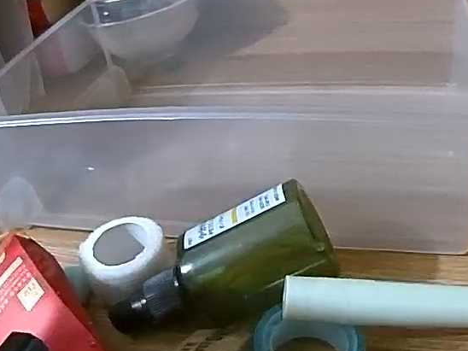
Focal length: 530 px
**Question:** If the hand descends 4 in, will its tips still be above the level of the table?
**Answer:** no

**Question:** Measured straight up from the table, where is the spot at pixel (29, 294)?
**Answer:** Its height is 1.5 in.

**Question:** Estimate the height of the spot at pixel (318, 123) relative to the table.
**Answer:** Its height is 2.7 in.

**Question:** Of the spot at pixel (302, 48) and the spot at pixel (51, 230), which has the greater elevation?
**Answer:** It's the spot at pixel (302, 48).

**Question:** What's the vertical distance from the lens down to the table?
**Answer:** It's 6.8 in up.

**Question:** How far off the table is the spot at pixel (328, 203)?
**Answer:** Its height is 1.1 in.

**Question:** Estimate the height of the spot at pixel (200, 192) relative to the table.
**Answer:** Its height is 1.3 in.

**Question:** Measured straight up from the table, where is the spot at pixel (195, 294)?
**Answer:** Its height is 1.0 in.

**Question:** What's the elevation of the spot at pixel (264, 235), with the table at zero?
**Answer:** It's 1.7 in up.

